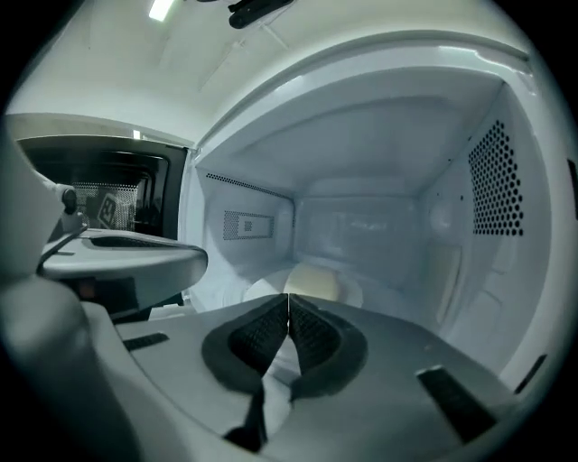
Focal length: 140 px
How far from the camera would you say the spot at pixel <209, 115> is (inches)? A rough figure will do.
Its depth is about 66 inches.
